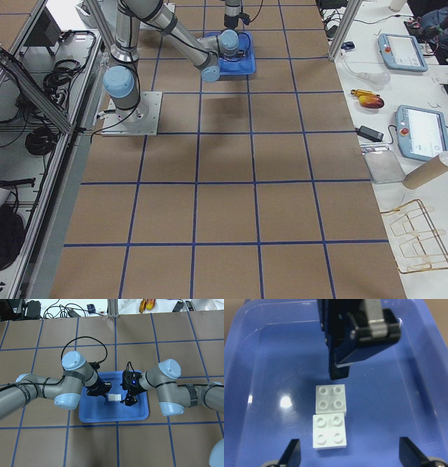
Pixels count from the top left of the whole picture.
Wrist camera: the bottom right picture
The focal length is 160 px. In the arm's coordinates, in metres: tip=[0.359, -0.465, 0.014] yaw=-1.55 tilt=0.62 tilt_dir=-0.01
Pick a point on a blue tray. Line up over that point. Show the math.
Blue tray: at (256, 369)
Spot straight below the gripper: (347, 444)
Error right in the image ≈ -0.118 m
Error up in the image ≈ 0.095 m
Image right, in the arm's axes = (cos(yaw), sin(yaw)) = (cos(-1.55), sin(-1.55)) = (0.021, -1.000)
Image up, in the arm's axes = (-sin(yaw), cos(yaw)) = (1.000, 0.021)
Move = error right × image right + error up × image up = -0.118 × (0.021, -1.000) + 0.095 × (1.000, 0.021) = (0.093, 0.120) m
New position = tip + move = (0.359, -0.465) + (0.093, 0.120) = (0.452, -0.345) m
Length of the move = √(0.093² + 0.120²) = 0.152 m
Lined up before moving (within 0.02 m)? 0.152 ≥ 0.02, so no
